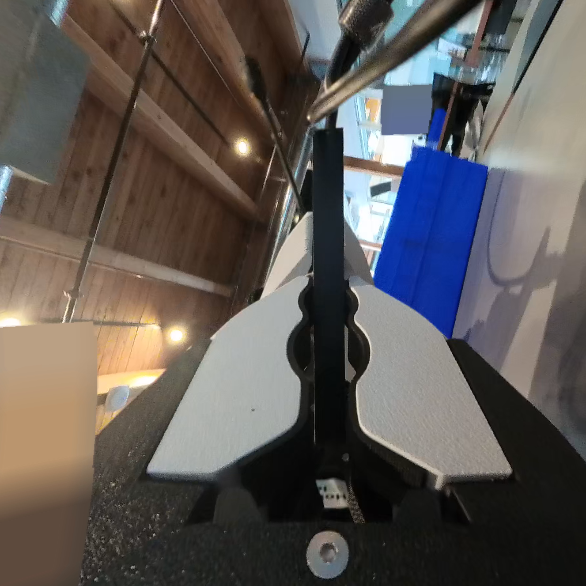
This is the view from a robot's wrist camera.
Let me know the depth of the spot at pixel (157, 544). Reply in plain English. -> The camera sees the spot at pixel (157, 544) at a depth of 0.05 m.
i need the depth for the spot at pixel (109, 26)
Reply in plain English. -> The camera's distance to the spot at pixel (109, 26) comes out to 3.03 m.
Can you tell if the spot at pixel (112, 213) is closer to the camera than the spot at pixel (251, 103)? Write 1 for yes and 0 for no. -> 1
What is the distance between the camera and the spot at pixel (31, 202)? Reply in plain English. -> The camera's distance to the spot at pixel (31, 202) comes out to 2.77 m.
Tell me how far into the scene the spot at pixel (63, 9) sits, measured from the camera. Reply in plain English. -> The spot at pixel (63, 9) is at a depth of 1.89 m.
